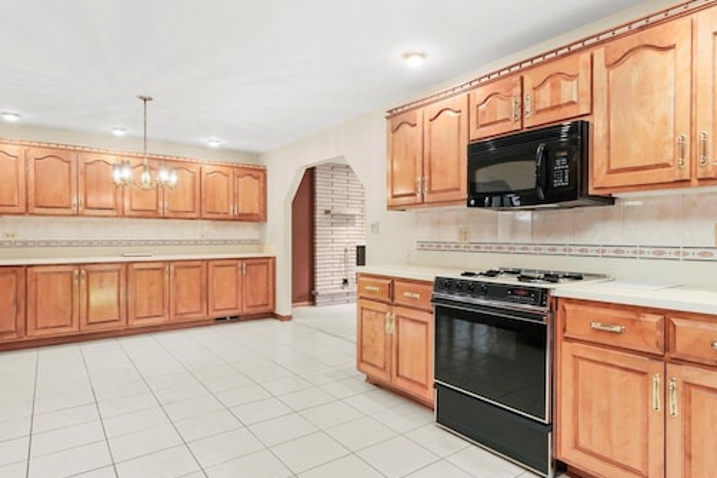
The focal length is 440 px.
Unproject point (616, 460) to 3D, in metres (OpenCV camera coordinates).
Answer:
(1.16, 1.00, 1.93)

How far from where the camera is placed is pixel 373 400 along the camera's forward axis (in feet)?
10.8

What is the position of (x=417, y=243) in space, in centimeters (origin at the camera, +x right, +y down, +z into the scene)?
(54, 4, 392)

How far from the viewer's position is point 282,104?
434cm

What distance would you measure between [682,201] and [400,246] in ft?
7.68

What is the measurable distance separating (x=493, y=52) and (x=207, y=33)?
1.90m

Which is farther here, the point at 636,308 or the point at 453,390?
the point at 453,390

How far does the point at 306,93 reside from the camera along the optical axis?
3.98 meters

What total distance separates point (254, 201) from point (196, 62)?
3366 millimetres

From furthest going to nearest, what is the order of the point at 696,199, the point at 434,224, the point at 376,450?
the point at 434,224 > the point at 376,450 > the point at 696,199

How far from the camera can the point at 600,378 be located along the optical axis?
1990 mm

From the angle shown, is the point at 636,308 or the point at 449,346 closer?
the point at 636,308

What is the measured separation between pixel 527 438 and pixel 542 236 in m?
1.27

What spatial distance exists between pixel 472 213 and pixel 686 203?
57.9 inches

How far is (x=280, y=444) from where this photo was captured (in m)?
2.67

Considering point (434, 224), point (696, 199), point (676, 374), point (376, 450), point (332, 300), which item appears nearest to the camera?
point (676, 374)

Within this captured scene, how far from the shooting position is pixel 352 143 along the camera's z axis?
4.78 meters

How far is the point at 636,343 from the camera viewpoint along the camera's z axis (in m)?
1.85

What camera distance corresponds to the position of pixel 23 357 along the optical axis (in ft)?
15.5

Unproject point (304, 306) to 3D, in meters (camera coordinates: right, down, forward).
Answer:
(-0.87, 1.12, 7.53)

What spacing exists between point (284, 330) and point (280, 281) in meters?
0.86

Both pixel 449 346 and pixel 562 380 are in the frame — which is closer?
pixel 562 380

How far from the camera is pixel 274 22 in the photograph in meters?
2.69
